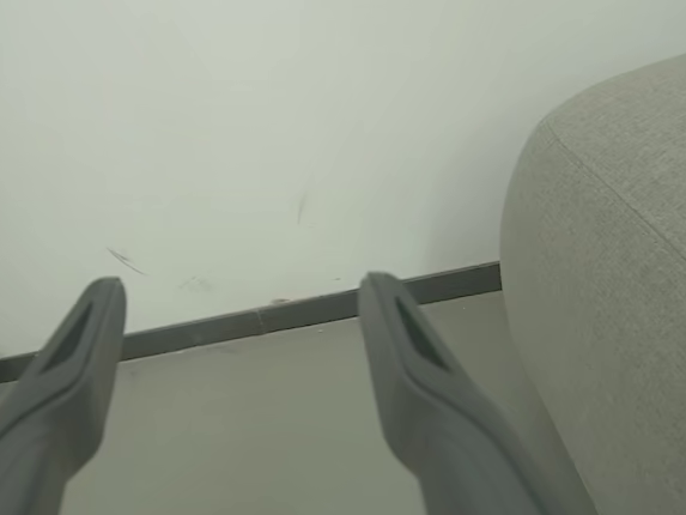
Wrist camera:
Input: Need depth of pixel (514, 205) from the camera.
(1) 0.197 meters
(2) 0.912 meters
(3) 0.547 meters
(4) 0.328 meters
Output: 3
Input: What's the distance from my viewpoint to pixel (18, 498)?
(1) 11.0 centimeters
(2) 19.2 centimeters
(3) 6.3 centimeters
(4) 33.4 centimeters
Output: 3
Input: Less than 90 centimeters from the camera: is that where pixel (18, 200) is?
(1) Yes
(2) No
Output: 1
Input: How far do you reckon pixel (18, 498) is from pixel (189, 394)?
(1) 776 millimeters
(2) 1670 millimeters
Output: 1
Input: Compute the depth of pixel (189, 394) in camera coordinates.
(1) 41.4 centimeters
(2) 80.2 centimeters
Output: 2
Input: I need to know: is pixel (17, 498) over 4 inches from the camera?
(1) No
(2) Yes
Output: 1
